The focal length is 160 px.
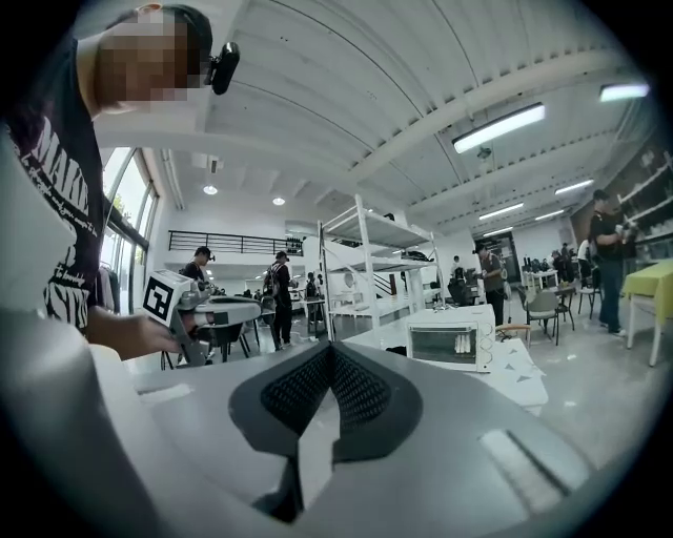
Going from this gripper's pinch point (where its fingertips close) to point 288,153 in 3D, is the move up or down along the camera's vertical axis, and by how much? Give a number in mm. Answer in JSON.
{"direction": "up", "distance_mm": 1341}

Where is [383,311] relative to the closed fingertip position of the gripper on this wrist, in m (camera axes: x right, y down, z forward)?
(0.377, 0.319, 1.067)

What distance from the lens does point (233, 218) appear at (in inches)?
233.07

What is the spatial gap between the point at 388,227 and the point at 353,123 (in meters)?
1.217

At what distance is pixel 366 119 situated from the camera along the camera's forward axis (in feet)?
4.331

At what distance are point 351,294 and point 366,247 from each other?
3754 millimetres

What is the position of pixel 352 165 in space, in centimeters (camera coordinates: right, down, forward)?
(24.6, -141.2, 205.7)

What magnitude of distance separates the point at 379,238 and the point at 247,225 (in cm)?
622.3

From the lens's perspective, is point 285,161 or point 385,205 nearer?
point 285,161

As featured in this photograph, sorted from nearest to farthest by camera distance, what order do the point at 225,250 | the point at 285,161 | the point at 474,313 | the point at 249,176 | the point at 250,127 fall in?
the point at 474,313, the point at 250,127, the point at 285,161, the point at 249,176, the point at 225,250

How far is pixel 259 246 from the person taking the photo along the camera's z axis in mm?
6601

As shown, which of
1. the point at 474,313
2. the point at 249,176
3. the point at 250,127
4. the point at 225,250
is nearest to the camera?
the point at 474,313

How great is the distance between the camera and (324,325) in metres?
3.733

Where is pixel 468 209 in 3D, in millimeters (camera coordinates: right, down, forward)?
(3772, -1539, 3600)

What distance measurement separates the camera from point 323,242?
168.6cm

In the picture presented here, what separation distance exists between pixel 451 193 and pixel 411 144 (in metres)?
1.955

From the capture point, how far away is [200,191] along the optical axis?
5019mm

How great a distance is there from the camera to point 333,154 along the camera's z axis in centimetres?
182.5

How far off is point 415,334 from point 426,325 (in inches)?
4.37

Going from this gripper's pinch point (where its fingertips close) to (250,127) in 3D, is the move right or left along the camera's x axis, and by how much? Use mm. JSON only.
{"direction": "left", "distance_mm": 871}

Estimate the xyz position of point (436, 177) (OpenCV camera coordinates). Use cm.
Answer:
(180.2, -154.6, 233.5)

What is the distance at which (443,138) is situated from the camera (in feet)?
4.889

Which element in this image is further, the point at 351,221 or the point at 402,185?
the point at 402,185

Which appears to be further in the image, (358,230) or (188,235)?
(188,235)

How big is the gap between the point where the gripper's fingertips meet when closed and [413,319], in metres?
0.773

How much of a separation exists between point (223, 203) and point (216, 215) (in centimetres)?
65.5

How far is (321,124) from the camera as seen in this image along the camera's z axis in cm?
135.9
